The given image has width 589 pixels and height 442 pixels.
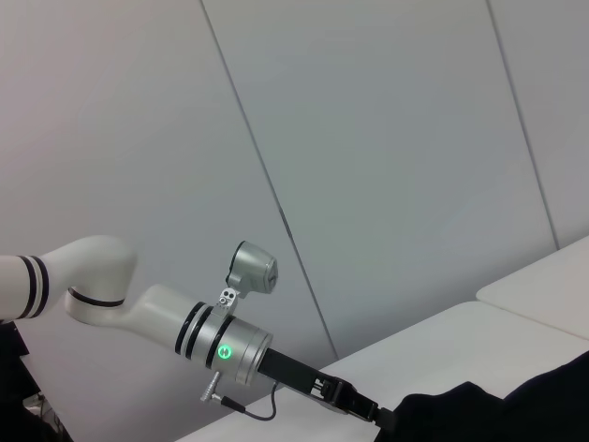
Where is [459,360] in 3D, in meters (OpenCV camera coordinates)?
(0.197, 0.167, 0.679)

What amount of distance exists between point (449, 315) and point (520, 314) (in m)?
0.104

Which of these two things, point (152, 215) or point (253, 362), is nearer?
point (253, 362)

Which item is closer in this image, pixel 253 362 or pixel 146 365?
pixel 253 362

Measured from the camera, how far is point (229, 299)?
0.588 m

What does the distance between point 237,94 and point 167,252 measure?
0.797 feet

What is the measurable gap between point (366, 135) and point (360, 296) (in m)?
0.246

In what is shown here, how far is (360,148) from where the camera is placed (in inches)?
32.77

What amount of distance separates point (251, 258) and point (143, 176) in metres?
0.257

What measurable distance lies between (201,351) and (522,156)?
598mm

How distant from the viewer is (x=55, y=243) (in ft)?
2.529

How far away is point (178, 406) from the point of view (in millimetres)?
844

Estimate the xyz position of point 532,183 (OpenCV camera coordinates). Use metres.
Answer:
(0.371, -0.059, 0.889)

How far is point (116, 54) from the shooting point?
74.4cm

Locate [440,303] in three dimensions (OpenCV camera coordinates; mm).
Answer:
(230, 130, 893)

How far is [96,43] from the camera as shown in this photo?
29.01 inches

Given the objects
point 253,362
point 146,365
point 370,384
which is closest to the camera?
point 253,362

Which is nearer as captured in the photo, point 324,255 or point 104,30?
point 104,30

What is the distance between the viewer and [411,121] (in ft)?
2.747

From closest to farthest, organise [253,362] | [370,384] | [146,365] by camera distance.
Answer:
[253,362], [370,384], [146,365]

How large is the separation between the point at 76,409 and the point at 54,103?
0.423 metres

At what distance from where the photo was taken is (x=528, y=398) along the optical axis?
1.781 ft

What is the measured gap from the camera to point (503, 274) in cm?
90.3
